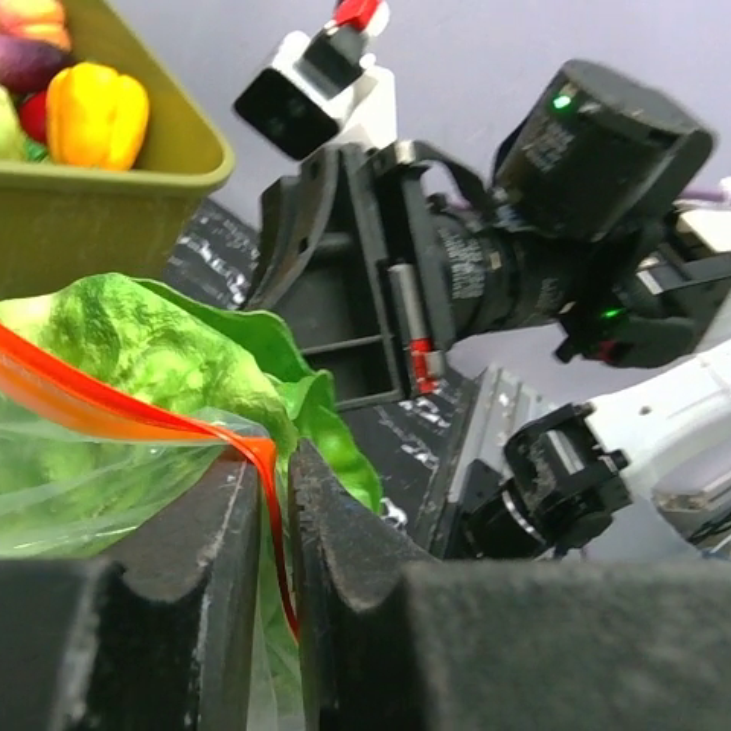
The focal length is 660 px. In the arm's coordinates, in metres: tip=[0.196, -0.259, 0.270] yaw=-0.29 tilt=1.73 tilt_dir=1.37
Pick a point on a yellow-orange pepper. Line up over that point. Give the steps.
Yellow-orange pepper: pixel (98, 102)
Where the gripper would land: (273, 454)
Error right in the picture ~ -0.104 m
Error up in the picture ~ 0.411 m
Picture right, in the arm's axes = (cos(yaw), sin(yaw)) = (cos(-0.29), sin(-0.29)) = (0.958, -0.286)
Picture up, in the arm's axes = (-sin(yaw), cos(yaw)) = (0.286, 0.958)
Move = error right * picture right + error up * picture up = -0.104 * (0.958, -0.286) + 0.411 * (0.286, 0.958) = (0.018, 0.423) m
Goal = tip + move = (0.196, -0.259) + (0.018, 0.423) = (0.214, 0.164) m
Length of the move = sqrt(0.018**2 + 0.423**2) = 0.423 m
Lined up already (within 0.02 m)? 0.423 >= 0.02, so no
